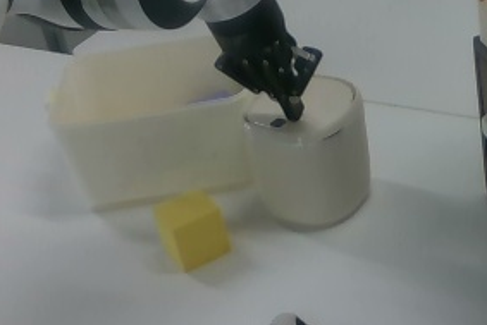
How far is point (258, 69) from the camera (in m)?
1.111
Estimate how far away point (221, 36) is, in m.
1.047
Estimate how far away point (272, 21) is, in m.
1.051
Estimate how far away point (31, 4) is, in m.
0.914
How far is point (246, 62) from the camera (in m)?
1.096
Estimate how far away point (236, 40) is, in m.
1.043
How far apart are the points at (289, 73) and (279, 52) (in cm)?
5.4
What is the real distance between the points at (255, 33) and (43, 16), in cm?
20.7
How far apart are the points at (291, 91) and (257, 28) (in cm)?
10.6
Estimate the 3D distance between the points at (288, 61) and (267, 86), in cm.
5.8
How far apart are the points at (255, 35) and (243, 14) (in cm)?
2.4
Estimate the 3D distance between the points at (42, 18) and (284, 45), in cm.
24.6
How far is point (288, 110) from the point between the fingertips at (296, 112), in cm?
1.9
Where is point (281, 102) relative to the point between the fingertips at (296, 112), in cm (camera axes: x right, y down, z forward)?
-1.5, -1.0, -2.7
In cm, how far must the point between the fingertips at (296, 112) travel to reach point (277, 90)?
5.3
